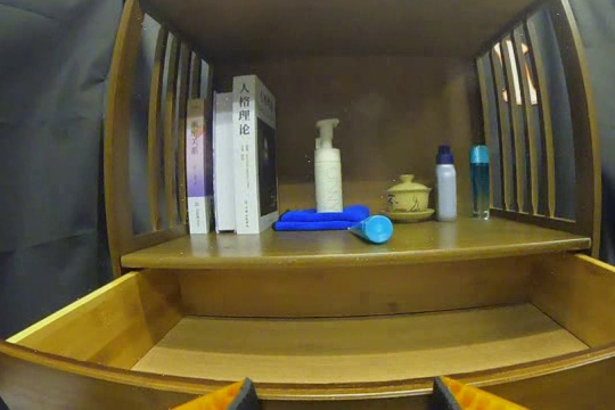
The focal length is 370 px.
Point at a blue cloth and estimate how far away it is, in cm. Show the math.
Position in the image: (300, 219)
Opposite edges: (274, 223), (368, 215)
Apparent span = √((368 - 274)² + (223 - 215)²) = 94 px
Actual span ≈ 14.3 cm
Depth = focal length · actual span / apparent span = 370 · 14.3 / 94 = 56.3 cm
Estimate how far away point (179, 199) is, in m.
0.536
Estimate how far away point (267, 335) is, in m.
0.412
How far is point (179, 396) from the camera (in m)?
0.139
